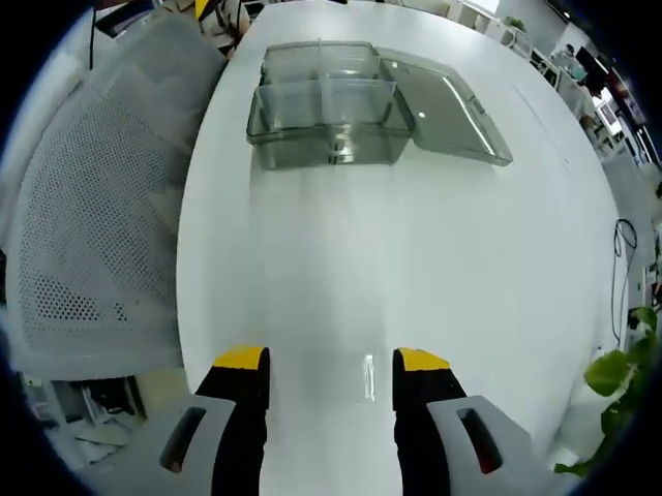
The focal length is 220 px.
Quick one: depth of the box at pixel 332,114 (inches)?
The depth is 6.5 inches.

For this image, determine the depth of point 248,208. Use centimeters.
The depth is 15.9 centimeters.

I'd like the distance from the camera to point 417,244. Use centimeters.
15.6 centimeters or so.

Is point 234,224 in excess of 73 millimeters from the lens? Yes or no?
Yes

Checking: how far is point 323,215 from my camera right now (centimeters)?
About 15.9 centimeters.

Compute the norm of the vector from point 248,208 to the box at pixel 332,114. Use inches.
4.3 inches or so.

